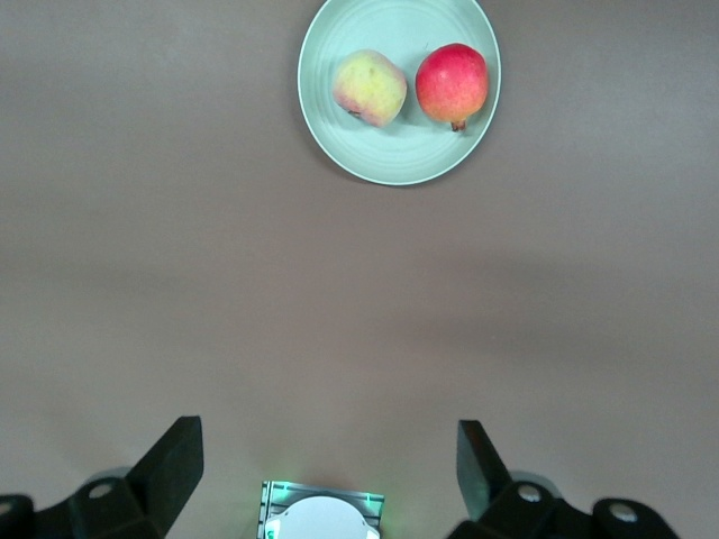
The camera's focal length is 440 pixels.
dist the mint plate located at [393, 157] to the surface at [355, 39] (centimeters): 13.8
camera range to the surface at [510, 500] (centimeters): 10.2
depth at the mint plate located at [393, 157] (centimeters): 52.6
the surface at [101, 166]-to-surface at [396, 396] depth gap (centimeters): 9.8
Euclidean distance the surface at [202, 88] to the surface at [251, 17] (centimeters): 9.7
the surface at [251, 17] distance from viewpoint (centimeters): 48.6
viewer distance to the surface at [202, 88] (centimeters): 50.7
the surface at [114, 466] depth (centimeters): 67.5
